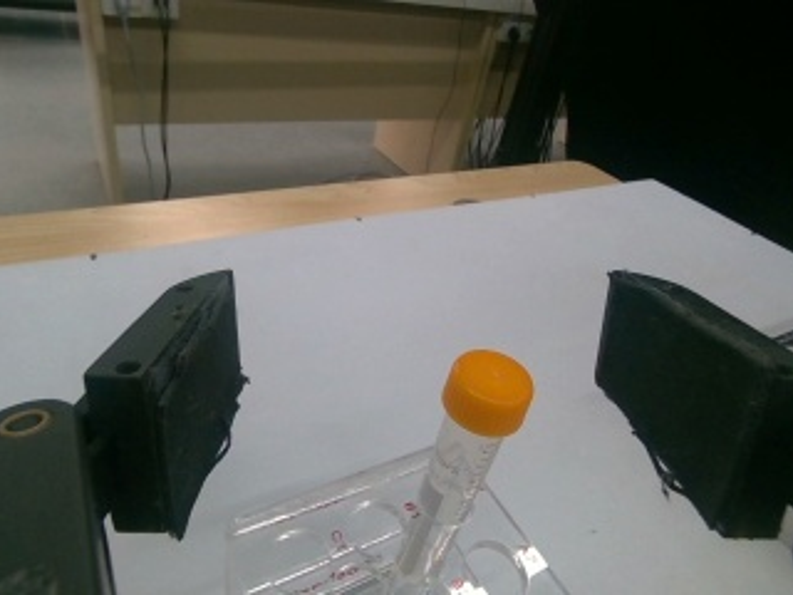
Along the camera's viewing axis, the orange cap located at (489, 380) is 133 millimeters out.
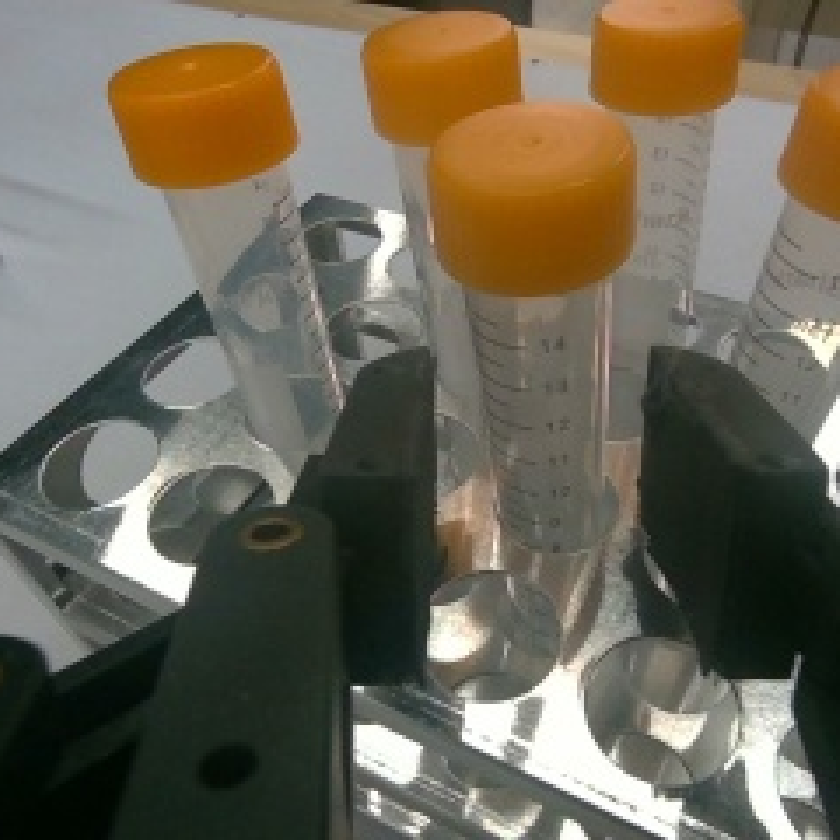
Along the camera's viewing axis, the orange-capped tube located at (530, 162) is 71 millimeters out.
